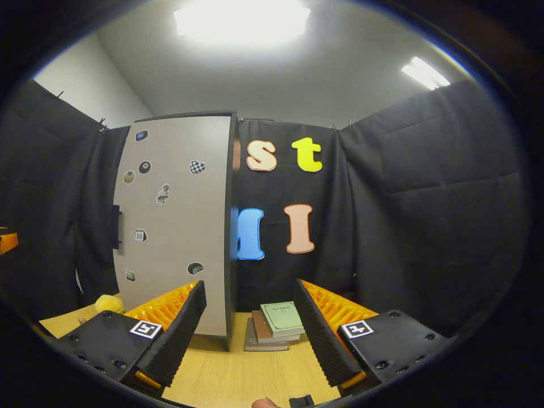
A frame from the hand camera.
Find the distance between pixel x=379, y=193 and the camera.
Pixel x=379, y=193 sits about 84.1 cm away.
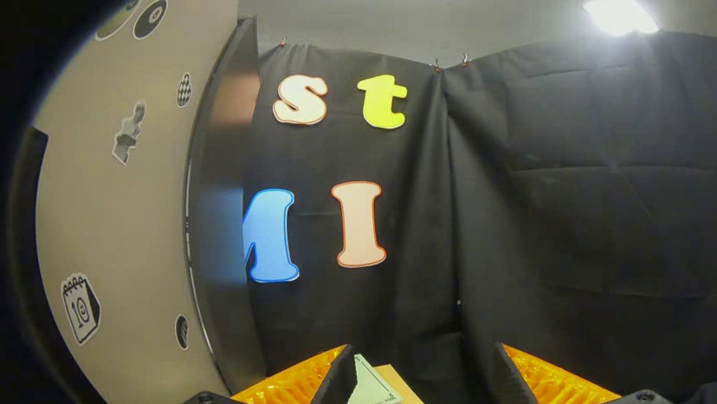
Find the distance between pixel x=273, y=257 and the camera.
Pixel x=273, y=257 sits about 73.8 cm away.
